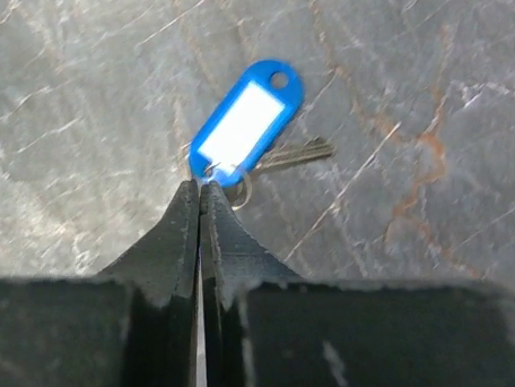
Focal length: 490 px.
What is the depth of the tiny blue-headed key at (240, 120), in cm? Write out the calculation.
Physical span ≈ 2.2 cm
Edges: (220, 104), (270, 144)
Span in pixels = √((270 - 220)² + (144 - 104)²) = 64 px
Distance from the camera = focal length × physical span / span in pixels = 490 × 2.2 / 64 = 16.8 cm
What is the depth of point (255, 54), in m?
0.17
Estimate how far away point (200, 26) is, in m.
0.17
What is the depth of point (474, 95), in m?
0.16
